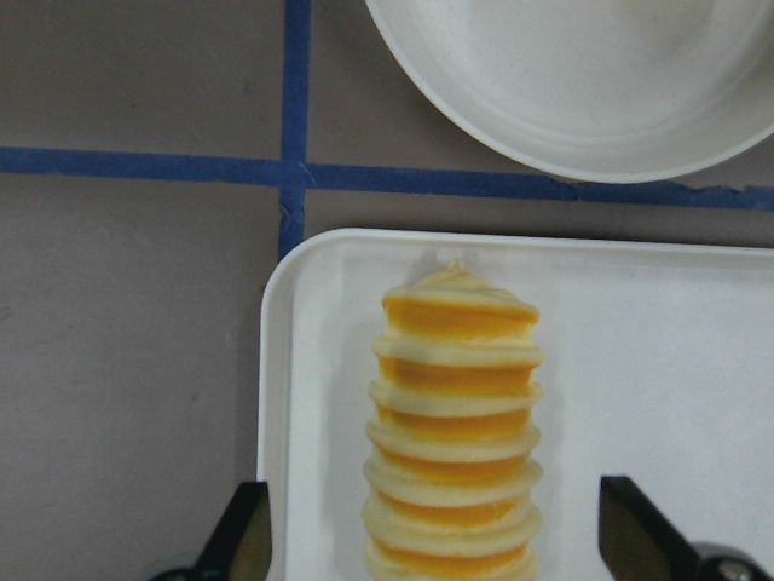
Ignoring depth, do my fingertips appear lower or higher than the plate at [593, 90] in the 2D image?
Lower
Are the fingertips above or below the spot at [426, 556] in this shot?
Above
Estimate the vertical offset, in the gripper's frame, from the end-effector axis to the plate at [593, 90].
Up by 13.1 centimeters
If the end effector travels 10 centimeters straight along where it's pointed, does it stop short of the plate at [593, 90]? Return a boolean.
False
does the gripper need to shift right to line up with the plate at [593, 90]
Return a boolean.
True
